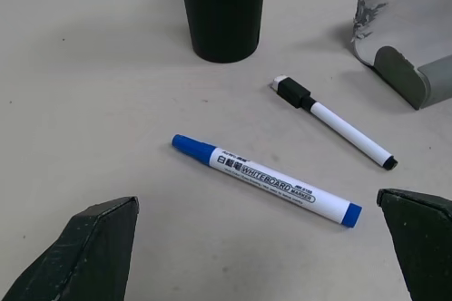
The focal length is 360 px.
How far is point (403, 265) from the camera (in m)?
0.094
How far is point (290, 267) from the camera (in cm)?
16.3
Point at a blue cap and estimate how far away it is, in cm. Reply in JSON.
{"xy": [201, 150], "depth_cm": 19.6}
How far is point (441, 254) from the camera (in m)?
0.076
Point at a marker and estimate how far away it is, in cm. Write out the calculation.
Position in the image: (299, 193)
Edge pixels: (174, 138), (357, 218)
Size in pixels = √((357 - 174)² + (218 - 138)²) = 200 px
Physical size ≈ 10.5 cm
Depth = focal length × physical size / size in pixels = 360 × 10.5 / 200 = 18.9 cm
